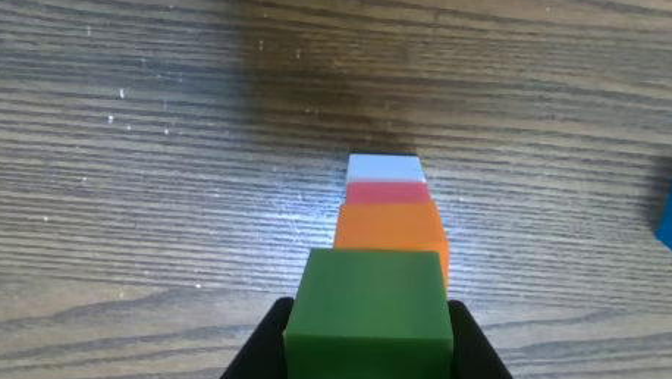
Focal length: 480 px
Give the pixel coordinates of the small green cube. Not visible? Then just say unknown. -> (370, 297)
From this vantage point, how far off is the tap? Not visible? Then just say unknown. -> unknown
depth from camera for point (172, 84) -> 175 millimeters
